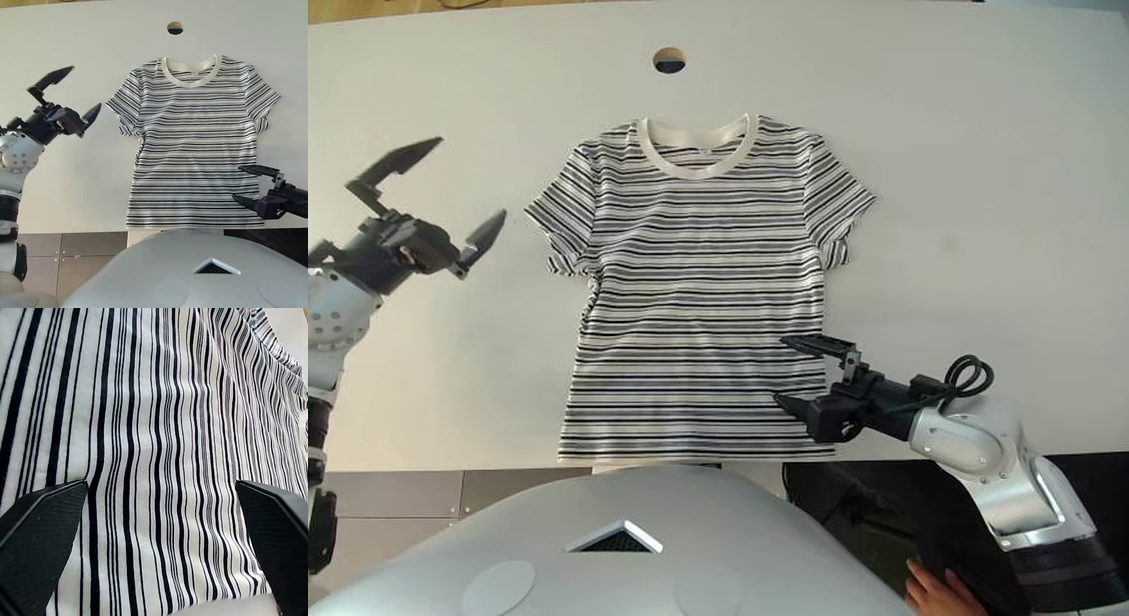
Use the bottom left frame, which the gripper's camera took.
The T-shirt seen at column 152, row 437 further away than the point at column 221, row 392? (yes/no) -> no
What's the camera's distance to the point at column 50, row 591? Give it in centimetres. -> 7 centimetres
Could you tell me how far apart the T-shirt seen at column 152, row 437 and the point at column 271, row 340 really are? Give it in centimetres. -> 28 centimetres
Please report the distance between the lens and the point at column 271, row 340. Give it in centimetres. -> 29 centimetres
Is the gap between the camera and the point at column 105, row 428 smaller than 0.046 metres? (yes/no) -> no
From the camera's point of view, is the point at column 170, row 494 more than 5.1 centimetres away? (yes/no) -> yes
